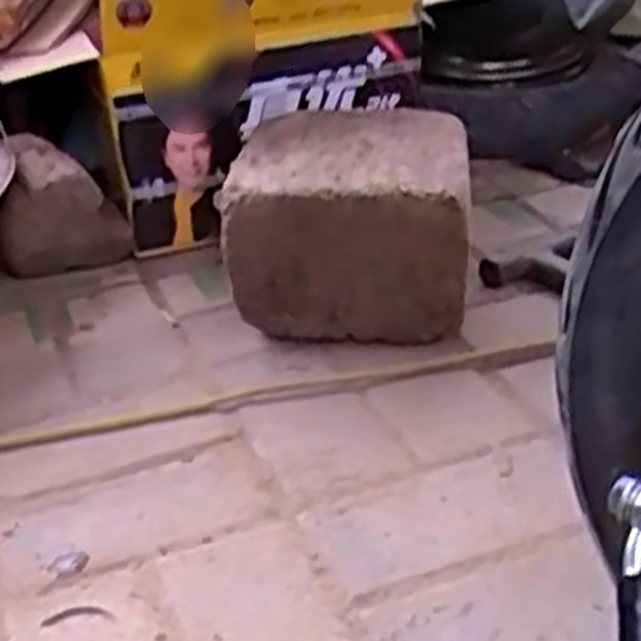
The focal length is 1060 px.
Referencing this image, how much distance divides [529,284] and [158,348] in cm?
31.6

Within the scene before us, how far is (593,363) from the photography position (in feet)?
1.434

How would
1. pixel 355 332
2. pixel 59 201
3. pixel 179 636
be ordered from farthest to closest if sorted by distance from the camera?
pixel 59 201 → pixel 355 332 → pixel 179 636

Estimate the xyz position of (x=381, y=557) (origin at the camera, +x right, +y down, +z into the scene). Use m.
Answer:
(0.037, 0.145, 0.648)

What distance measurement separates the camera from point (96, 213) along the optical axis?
95.3cm

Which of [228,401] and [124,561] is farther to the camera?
[228,401]

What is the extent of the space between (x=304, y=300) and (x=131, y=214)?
26.4cm

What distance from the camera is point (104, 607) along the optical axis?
633mm

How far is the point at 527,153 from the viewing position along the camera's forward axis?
3.491 feet

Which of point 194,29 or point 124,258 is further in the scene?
point 124,258

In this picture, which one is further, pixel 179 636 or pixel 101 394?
pixel 101 394

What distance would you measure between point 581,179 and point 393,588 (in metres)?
0.538

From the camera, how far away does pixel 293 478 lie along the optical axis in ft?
2.331

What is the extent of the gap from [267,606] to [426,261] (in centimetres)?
29.2

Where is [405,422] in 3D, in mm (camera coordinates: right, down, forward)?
(61, 73, 763)

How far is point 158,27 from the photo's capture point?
34.97 inches

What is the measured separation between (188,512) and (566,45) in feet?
1.996

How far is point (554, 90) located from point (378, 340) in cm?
38.3

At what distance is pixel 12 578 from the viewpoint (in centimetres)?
66.4

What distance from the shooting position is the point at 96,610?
0.630 meters

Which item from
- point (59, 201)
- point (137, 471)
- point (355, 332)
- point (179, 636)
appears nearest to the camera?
point (179, 636)

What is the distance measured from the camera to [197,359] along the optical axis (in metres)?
0.874

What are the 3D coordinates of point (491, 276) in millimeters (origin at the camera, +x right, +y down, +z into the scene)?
(142, -36, 891)
